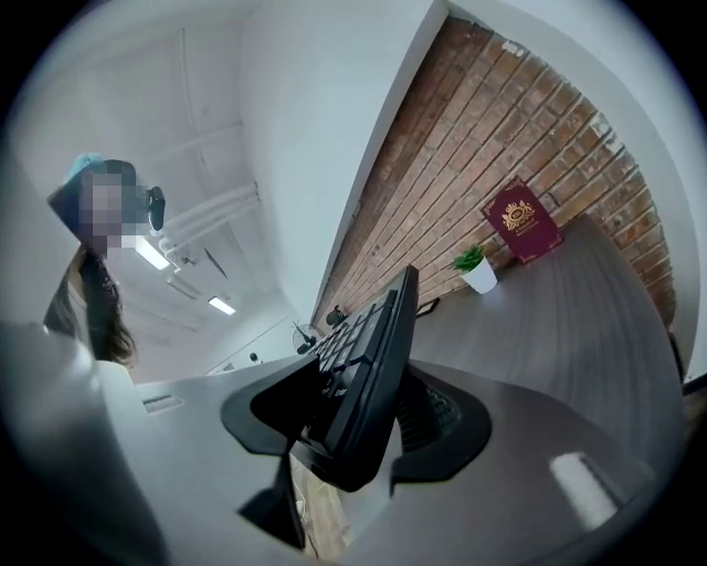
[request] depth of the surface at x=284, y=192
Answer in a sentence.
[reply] The surface at x=284, y=192 has a depth from the camera of 1.19 meters.
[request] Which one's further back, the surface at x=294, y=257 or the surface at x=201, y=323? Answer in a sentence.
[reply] As for the surface at x=294, y=257 and the surface at x=201, y=323, the farther away is the surface at x=201, y=323.
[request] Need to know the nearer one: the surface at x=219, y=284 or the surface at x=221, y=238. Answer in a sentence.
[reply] From the camera's viewpoint, the closer of the surface at x=219, y=284 and the surface at x=221, y=238 is the surface at x=221, y=238.
